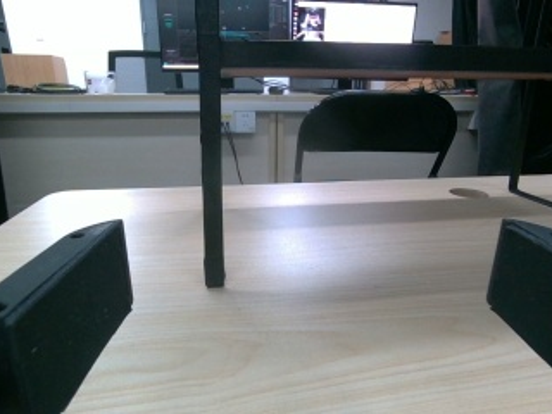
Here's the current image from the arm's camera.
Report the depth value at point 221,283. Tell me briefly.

It's 28.2 cm away.

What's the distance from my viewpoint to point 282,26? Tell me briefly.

It's roughly 175.1 cm from the lens.

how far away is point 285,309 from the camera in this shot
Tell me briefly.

About 25.6 cm.

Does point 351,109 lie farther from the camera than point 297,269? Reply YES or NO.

YES

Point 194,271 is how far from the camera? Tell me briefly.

The camera is 30.5 cm from point 194,271.

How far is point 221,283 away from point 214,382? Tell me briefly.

9.6 cm

